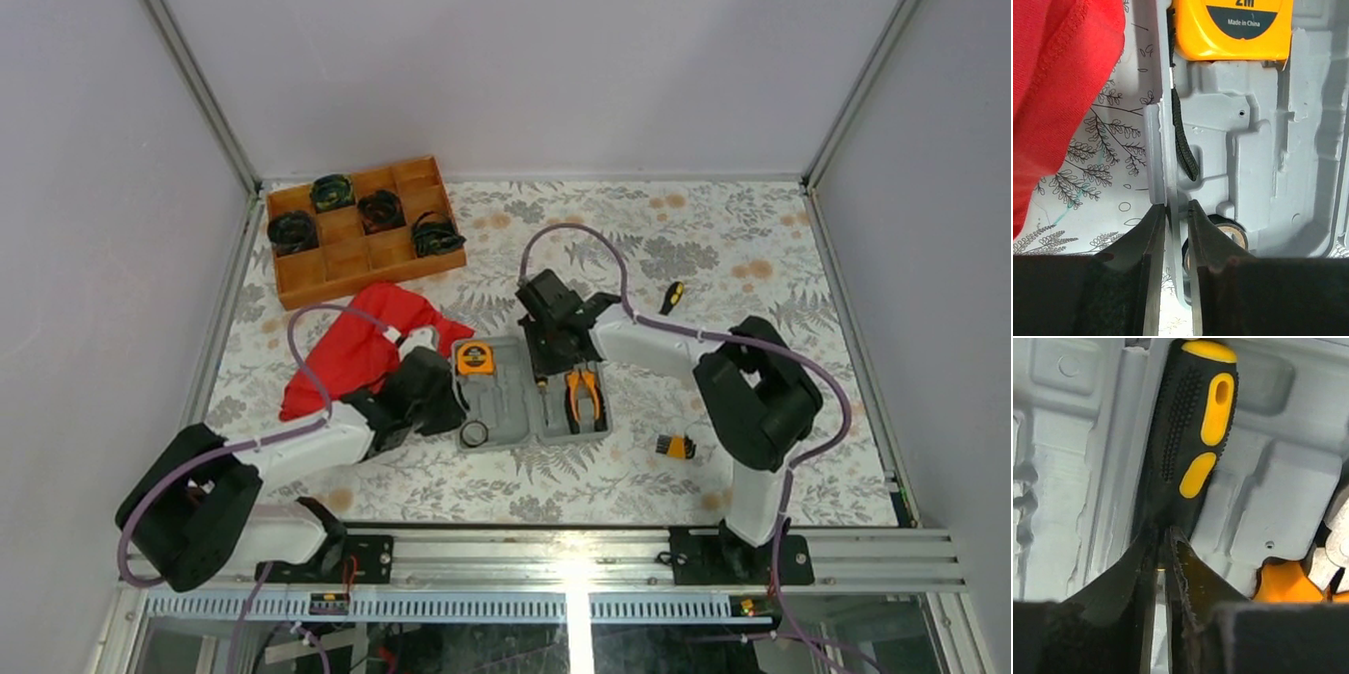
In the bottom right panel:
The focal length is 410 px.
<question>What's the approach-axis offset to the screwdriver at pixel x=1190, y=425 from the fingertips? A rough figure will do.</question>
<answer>0.01 m</answer>
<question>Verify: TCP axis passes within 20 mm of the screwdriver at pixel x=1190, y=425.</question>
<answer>no</answer>
